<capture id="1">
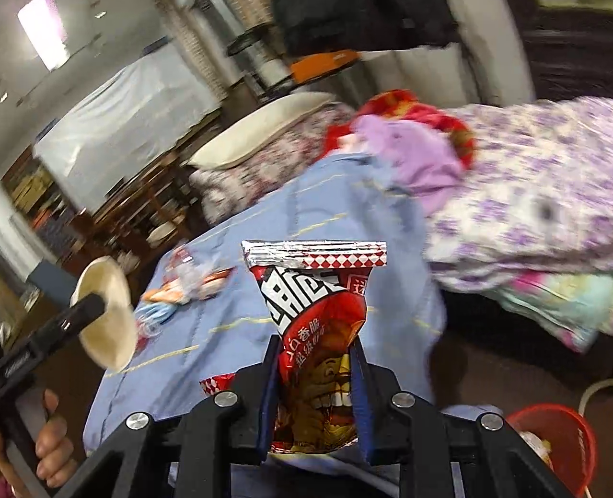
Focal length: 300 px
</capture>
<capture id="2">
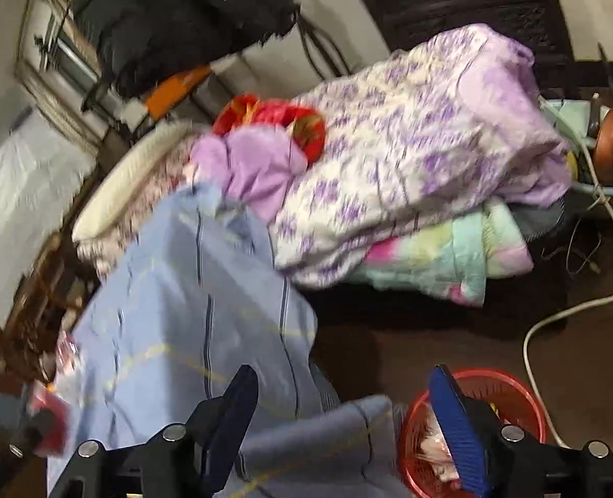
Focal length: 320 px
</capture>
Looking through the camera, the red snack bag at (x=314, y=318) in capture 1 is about 103 mm away.
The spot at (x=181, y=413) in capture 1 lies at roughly 250 mm from the camera.
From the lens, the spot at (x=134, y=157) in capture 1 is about 2718 mm away.
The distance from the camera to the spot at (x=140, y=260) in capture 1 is 1187 mm.
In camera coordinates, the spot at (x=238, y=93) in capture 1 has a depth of 2633 mm.
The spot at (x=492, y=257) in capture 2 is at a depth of 349 mm.
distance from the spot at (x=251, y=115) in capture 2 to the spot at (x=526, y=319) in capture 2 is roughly 922 mm
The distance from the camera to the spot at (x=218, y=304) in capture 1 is 373 mm.
